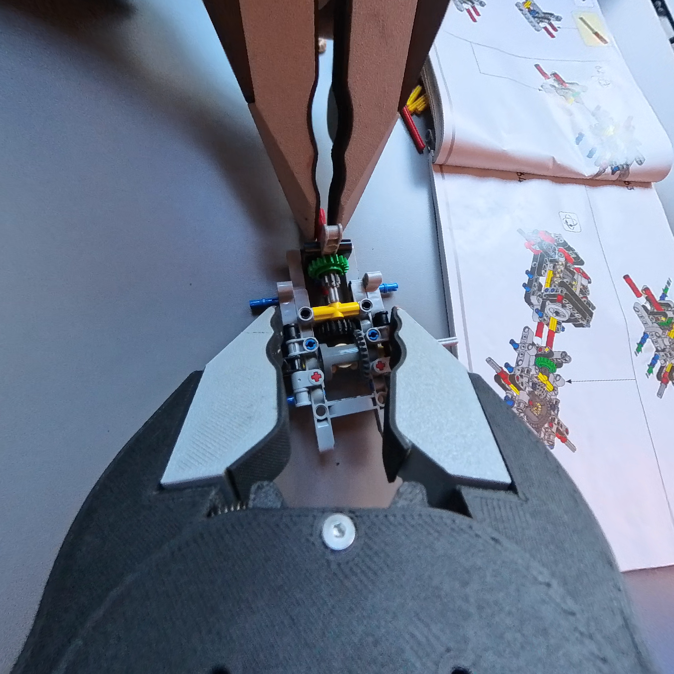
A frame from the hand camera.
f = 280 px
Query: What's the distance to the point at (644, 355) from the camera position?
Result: About 19.1 cm.
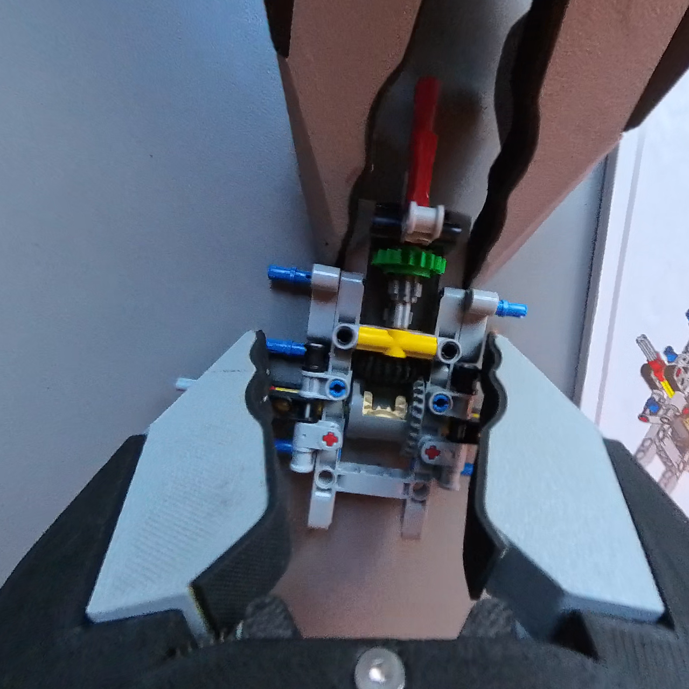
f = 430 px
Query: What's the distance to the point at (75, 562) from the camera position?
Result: About 6.7 cm.
